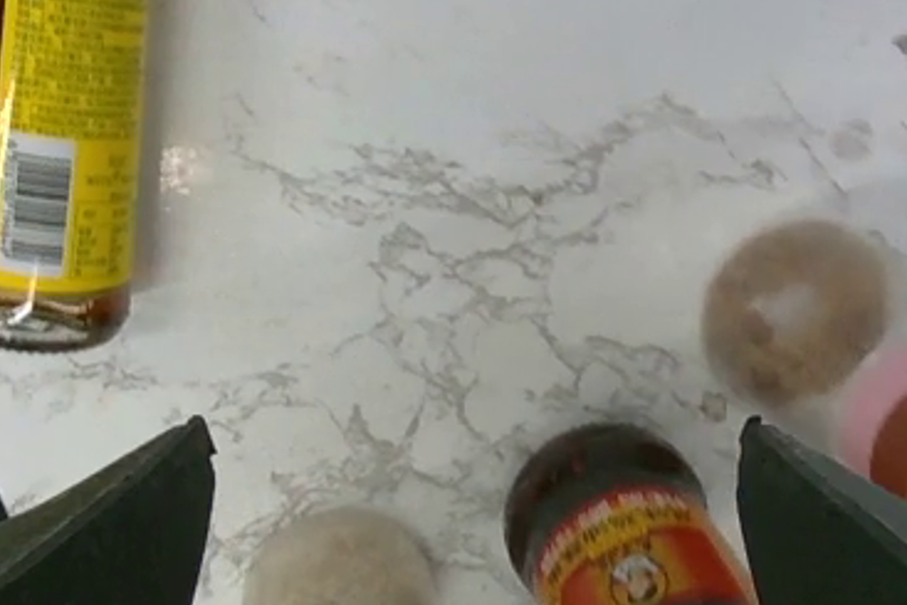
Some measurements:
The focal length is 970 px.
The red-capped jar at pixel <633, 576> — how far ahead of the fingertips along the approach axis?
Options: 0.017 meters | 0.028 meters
0.028 meters
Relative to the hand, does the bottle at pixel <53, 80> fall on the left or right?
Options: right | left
left
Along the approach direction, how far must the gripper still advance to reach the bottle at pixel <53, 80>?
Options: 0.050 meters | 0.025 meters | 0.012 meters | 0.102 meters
0.102 meters
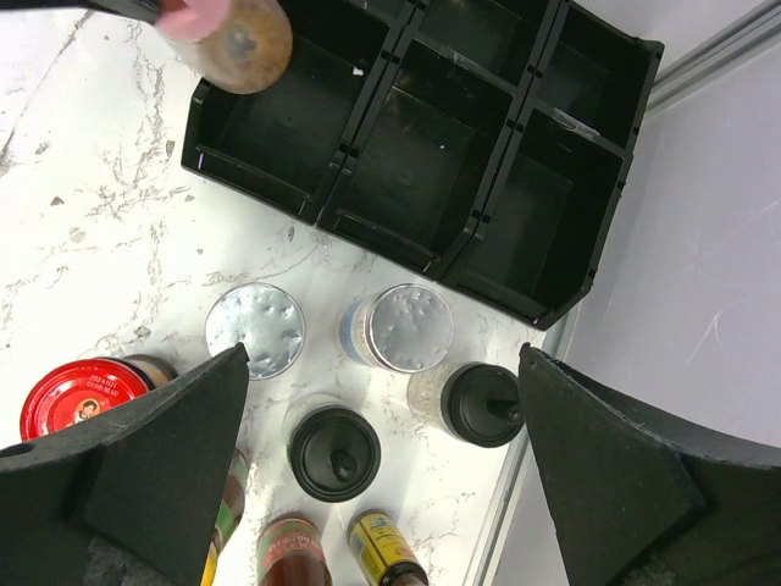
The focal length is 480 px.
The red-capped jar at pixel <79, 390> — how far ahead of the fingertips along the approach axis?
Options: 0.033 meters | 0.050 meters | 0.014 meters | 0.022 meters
0.050 meters
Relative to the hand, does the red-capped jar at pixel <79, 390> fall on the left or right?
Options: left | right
left
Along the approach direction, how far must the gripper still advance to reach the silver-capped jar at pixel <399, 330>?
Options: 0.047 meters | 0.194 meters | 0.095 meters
0.095 meters
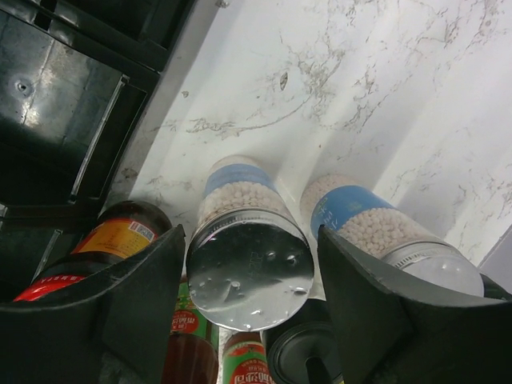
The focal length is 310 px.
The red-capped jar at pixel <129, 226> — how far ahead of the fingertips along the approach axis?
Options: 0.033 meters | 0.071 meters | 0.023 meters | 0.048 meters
0.048 meters
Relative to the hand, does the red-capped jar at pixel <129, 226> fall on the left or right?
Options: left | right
left
